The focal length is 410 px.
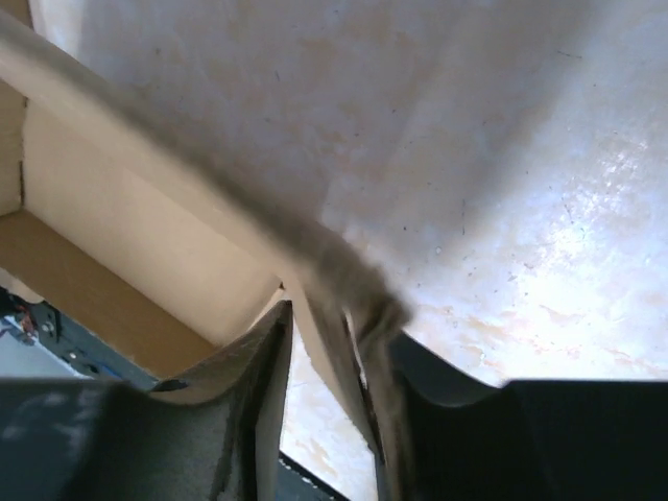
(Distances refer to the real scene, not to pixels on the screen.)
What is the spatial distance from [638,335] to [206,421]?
274 millimetres

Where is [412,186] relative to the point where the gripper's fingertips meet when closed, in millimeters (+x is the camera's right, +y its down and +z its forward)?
(54, -63, 111)

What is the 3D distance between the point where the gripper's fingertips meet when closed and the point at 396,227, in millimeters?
141

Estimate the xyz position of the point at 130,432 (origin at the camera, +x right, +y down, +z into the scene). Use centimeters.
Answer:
(-1.8, 1.6, 3.5)

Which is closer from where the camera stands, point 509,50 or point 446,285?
point 509,50

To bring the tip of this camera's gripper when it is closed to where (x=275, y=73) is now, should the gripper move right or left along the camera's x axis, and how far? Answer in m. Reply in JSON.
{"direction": "left", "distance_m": 0.035}

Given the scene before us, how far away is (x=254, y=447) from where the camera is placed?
0.07 metres

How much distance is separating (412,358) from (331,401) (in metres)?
0.31

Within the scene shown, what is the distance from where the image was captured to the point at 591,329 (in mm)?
248

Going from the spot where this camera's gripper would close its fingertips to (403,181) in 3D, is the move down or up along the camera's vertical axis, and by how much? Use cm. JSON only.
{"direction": "up", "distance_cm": 6.7}

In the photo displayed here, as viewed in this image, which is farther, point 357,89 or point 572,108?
point 357,89

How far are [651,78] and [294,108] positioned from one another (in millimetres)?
194

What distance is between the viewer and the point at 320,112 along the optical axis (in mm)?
266

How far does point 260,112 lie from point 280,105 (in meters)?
0.02

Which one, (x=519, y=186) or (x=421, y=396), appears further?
(x=519, y=186)

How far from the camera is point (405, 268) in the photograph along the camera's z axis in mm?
287

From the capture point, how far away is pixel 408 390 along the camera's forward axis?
0.224 feet

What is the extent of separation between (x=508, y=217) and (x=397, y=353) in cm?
18.0

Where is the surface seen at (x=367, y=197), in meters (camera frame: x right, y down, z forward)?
(0.023, -0.038, 0.277)

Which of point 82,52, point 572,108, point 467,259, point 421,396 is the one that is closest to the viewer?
point 421,396

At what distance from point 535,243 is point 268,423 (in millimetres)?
208

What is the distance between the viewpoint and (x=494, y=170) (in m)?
0.23

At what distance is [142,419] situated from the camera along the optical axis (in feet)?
0.12

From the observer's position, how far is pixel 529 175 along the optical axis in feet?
0.75

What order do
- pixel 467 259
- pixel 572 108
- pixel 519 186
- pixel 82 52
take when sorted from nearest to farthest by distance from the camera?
1. pixel 572 108
2. pixel 519 186
3. pixel 467 259
4. pixel 82 52

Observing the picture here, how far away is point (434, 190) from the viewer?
255 millimetres

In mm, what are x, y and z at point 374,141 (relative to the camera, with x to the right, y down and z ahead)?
(25, -71, 259)
